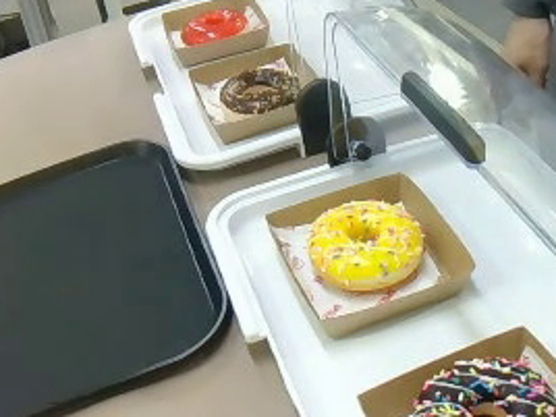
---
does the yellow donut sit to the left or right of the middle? right
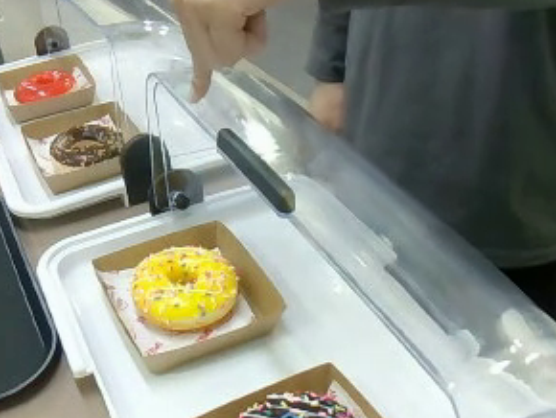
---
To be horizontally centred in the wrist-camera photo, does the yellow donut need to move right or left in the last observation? right
